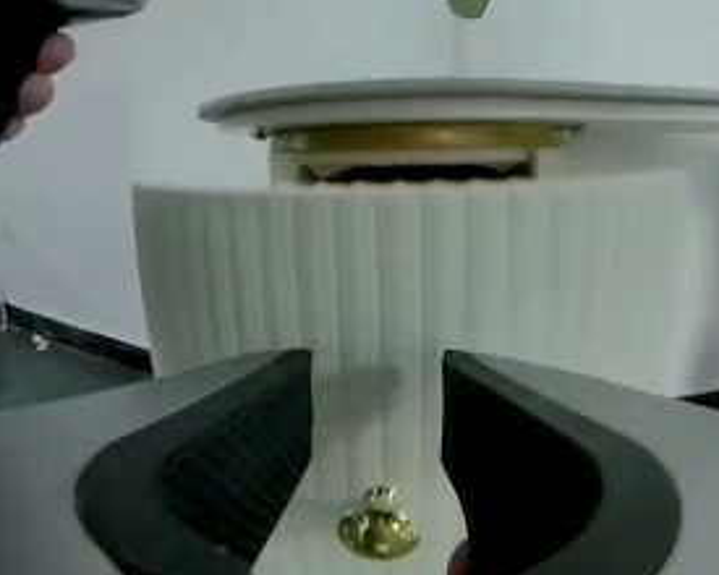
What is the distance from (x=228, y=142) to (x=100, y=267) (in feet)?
2.126

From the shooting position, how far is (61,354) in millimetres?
1310

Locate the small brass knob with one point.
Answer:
(375, 526)

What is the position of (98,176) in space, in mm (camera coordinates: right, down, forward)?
(-822, -299, 1075)

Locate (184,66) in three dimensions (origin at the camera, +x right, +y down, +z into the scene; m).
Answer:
(-0.485, -0.564, 0.892)

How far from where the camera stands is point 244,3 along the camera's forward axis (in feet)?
2.619

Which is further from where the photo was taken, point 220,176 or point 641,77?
point 220,176

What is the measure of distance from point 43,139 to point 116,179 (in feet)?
1.341

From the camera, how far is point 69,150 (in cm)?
108.0

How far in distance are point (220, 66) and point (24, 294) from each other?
1.257 metres

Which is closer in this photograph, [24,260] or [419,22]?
[419,22]

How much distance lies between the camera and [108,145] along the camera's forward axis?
1.031m

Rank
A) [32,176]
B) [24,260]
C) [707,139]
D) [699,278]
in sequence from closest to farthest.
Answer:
[707,139] → [699,278] → [32,176] → [24,260]

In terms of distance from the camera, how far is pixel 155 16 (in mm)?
864

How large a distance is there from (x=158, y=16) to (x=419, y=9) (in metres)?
0.749

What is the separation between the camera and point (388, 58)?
771mm

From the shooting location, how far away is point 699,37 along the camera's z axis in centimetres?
58.6

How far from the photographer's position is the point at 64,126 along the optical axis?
3.479 feet
